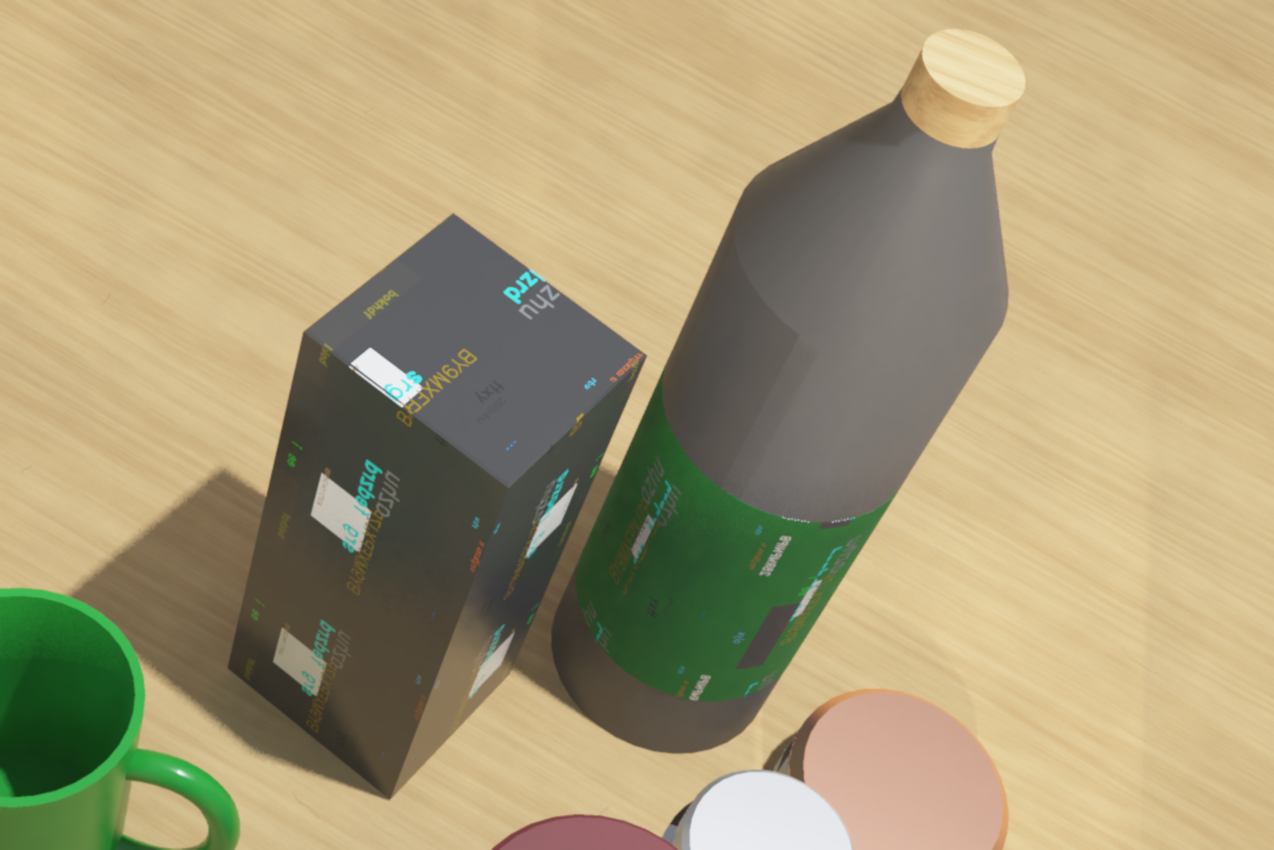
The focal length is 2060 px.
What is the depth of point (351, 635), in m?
0.678
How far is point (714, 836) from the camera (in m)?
0.627
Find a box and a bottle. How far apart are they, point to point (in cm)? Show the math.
Box: at (423, 497), depth ≈ 60.8 cm
Bottle: at (793, 406), depth ≈ 61.3 cm
Difference across the image ≈ 11.3 cm
Depth difference = 61.3 - 60.8 = 0.5 cm
Distance = √(difference across the image² + depth difference²) = √(11.3² + 0.5²) = 11.3 cm
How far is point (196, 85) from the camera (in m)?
0.913
